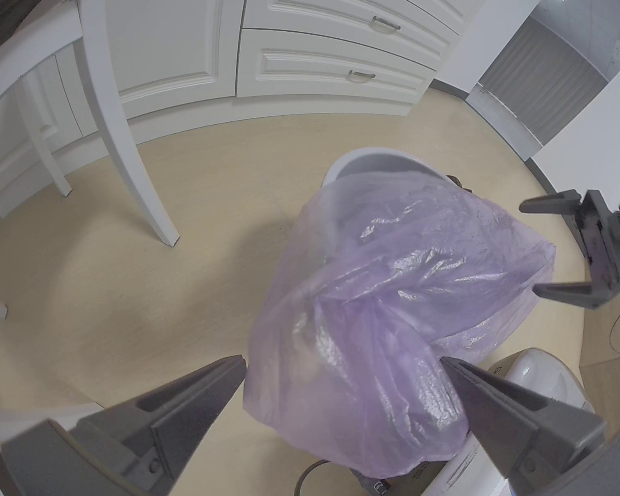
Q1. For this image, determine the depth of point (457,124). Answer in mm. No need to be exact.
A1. 1089

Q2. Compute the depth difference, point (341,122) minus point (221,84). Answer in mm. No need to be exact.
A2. 240

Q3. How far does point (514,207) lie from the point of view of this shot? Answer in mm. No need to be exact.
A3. 793

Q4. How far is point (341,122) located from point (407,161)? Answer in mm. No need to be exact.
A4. 547

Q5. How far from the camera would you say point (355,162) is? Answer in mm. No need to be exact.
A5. 221

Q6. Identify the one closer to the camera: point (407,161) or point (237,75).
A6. point (407,161)

